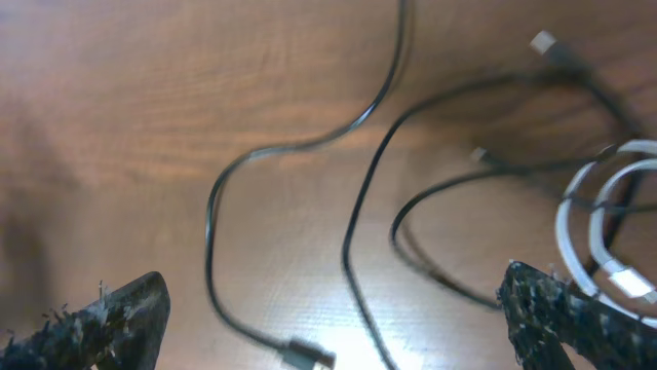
Input: To aim at the small plug located at 304,355, where should the TCP go, across and up or down? No need to be exact.
Output: 17 millimeters to the left / 155 millimeters down
Input: How far is the small plug located at 304,355 from where the picture was taken? No need to be exact.
Output: Around 256 millimeters
